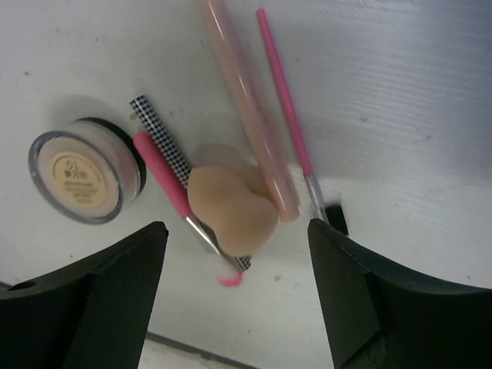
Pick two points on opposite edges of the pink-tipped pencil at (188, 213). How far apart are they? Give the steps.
True size ≈ 12.4 cm
Opposite edges: (135, 135), (236, 285)
Apparent size = sqrt((236 - 135)^2 + (285 - 135)^2) = 181 px
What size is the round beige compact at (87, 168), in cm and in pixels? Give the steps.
True size ≈ 5.6 cm
Opposite edges: (52, 131), (124, 206)
Apparent size = sqrt((124 - 52)^2 + (206 - 131)^2) = 104 px
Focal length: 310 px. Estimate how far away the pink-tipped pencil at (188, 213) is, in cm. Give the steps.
Depth = focal length * true size / apparent size = 310 * 12.4 / 181 = 21.2 cm
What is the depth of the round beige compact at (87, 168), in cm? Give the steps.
Depth = focal length * true size / apparent size = 310 * 5.6 / 104 = 16.7 cm
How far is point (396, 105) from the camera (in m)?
0.15
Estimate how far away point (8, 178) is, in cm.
22.5
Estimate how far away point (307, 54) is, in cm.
14.4
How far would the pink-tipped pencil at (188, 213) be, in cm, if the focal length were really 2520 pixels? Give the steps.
Depth = focal length * true size / apparent size = 2520 * 12.4 / 181 = 172.6 cm
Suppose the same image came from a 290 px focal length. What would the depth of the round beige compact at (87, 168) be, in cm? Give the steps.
Depth = focal length * true size / apparent size = 290 * 5.6 / 104 = 15.6 cm
